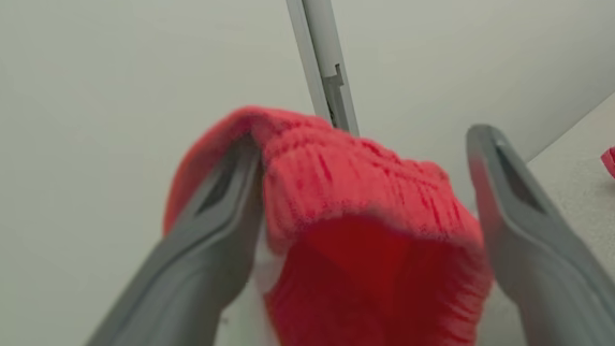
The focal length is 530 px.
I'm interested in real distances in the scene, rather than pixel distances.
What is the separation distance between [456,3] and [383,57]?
0.675ft

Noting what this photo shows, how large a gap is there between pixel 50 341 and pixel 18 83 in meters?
0.268

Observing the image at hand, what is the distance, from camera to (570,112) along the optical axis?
1.233 meters

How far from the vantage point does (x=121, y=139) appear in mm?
607

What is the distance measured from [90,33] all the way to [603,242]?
55.4 centimetres

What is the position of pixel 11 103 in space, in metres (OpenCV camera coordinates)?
(-0.281, -0.068, 0.536)

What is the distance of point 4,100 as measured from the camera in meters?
0.532

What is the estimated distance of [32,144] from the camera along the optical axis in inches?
21.84

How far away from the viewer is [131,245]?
25.05 inches

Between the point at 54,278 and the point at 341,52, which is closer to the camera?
the point at 54,278

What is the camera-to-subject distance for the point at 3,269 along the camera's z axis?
0.564 m

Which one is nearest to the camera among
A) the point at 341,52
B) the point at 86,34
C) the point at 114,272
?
the point at 86,34

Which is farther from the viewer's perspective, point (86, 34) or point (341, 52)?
point (341, 52)

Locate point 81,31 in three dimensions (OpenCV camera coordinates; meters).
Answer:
(-0.230, -0.146, 0.559)

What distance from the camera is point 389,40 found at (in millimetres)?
823

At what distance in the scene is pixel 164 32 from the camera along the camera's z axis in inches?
23.98

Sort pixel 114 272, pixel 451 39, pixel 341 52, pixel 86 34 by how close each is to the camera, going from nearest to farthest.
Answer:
pixel 86 34 < pixel 114 272 < pixel 341 52 < pixel 451 39

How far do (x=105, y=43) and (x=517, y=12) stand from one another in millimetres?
817

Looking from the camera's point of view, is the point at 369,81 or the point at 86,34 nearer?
the point at 86,34

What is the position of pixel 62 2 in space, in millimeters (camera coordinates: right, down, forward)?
(-243, -171, 542)

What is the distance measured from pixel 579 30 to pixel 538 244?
4.402ft

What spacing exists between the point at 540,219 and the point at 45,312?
2.011 ft

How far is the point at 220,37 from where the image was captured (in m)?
0.653
